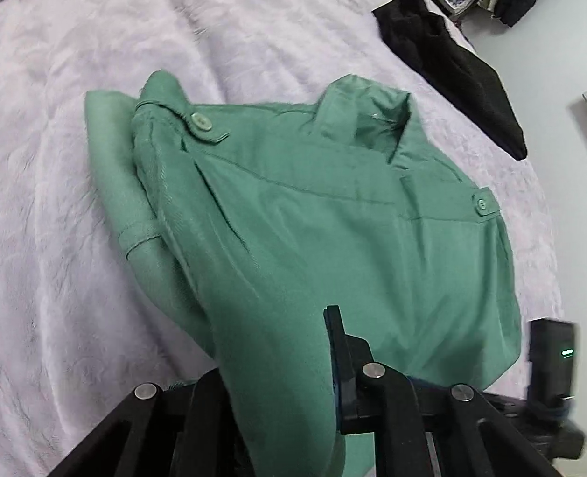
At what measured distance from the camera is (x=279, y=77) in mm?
263

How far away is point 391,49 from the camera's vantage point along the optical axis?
0.396 m

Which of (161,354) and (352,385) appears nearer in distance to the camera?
(352,385)

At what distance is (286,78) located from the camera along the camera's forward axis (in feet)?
0.885

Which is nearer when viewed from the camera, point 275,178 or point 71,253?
point 71,253

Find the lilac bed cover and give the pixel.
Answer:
[45,155]

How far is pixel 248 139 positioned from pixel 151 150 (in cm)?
8.3

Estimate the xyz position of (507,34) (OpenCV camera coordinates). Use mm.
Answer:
(1332, -1296, 1079)

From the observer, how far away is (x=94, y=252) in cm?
16.0

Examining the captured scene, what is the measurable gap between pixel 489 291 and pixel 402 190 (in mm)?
177

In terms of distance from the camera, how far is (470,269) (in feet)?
0.931

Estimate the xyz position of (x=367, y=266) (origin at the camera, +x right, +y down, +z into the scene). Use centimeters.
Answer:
(5.8, 2.2, 22.1)

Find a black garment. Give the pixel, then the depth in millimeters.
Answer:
(447, 57), 361 millimeters

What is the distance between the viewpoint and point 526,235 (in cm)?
42.2

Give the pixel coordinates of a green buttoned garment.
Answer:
[312,239]

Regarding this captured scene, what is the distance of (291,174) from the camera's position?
21.8cm

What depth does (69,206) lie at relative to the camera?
0.156 m

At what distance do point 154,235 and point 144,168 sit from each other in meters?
0.042

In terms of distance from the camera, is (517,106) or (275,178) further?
(517,106)

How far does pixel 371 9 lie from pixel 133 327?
66.7cm
